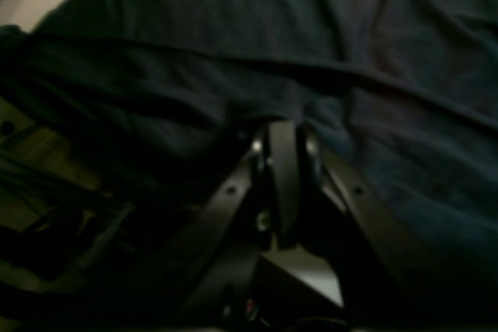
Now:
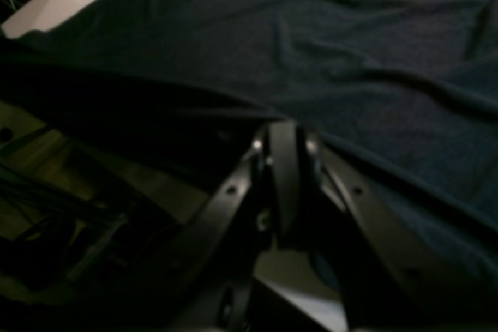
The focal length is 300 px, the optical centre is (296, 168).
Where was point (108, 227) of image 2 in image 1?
[115, 215]
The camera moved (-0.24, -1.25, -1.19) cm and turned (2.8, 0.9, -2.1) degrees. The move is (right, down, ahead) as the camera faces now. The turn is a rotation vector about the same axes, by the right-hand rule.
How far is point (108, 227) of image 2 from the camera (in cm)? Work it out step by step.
Match in image 1: (115, 215)
Lens distortion: small
Without the rotation = (115, 215) rotated by (-2.8, -0.9, 2.1) degrees = (105, 224)
Parallax in x = 105 - 108 = -3 px, too small to triangulate
Estimated depth: about 102.0 cm
